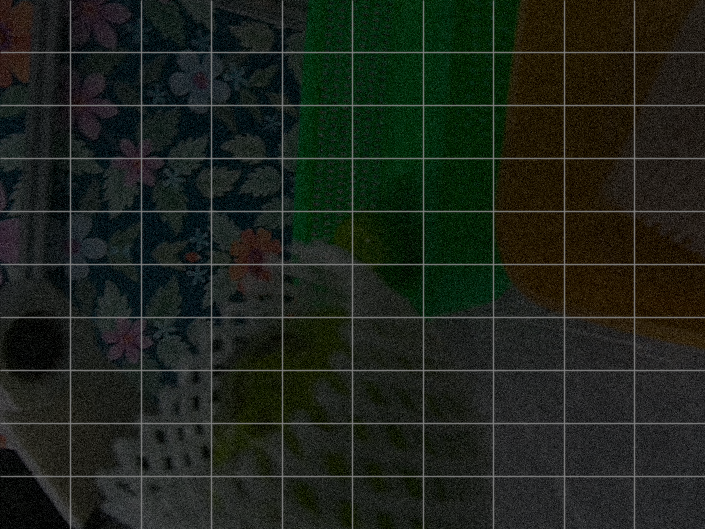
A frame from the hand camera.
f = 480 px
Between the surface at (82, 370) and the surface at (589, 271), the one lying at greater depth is the surface at (589, 271).
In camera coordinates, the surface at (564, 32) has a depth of 274 millimeters.
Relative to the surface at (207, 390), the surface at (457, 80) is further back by 161 millimeters.
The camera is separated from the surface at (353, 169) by 515 millimeters.
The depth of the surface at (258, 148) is 786 millimeters.
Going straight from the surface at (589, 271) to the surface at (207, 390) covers 224 millimeters.
